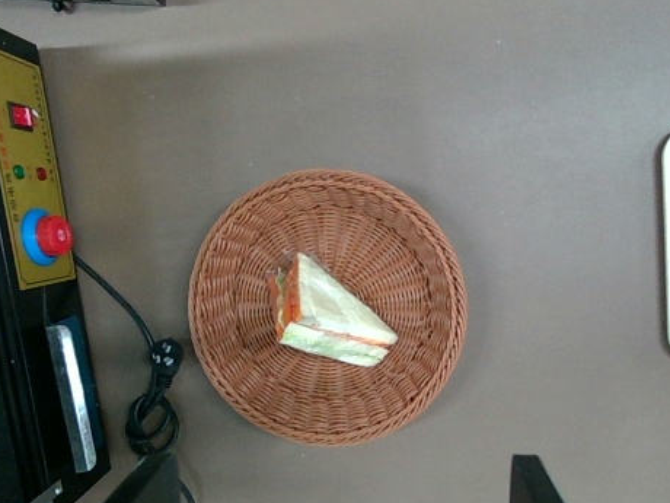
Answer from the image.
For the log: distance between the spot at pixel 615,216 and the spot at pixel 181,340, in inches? approx. 20.2in
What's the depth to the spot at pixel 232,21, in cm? approx. 63.4cm
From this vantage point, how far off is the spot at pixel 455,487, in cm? approx. 64.9cm
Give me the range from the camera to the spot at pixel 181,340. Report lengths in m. approx. 0.668m
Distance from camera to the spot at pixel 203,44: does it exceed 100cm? no
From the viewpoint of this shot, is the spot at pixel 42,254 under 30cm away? no
